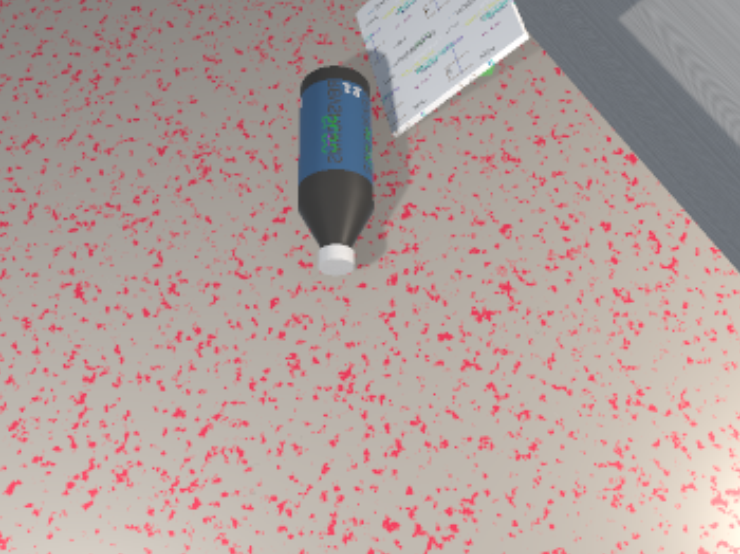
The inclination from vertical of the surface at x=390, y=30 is 46°.
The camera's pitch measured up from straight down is 26°.
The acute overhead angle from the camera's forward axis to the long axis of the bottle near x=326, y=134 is 5°.
